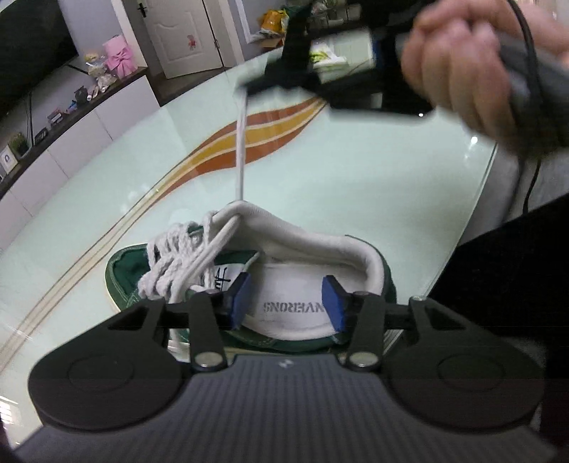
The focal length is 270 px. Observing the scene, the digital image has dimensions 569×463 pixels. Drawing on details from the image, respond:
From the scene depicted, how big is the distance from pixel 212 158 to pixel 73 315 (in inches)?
11.20

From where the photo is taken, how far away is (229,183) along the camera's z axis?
31.3 cm

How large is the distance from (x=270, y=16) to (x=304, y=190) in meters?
2.43

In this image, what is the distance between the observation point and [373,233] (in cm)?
23.8

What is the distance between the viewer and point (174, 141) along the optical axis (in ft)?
1.34

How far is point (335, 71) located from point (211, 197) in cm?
41.0

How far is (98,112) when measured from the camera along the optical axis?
1140mm

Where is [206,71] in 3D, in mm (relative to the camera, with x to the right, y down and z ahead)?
(-783, -1528, 2211)

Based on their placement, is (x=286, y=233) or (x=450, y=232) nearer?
(x=286, y=233)

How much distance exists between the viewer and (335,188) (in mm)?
280

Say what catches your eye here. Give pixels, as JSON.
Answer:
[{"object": "green shoe", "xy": [124, 278]}]

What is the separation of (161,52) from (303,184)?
282.0cm

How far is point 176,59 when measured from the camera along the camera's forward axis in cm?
214.4

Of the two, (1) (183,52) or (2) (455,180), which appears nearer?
(2) (455,180)

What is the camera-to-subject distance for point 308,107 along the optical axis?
40.4 centimetres

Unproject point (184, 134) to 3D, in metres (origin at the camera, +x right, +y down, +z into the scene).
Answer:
(-0.177, -0.160, 0.419)

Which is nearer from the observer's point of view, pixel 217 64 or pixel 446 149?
pixel 446 149

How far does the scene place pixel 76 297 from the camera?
244mm
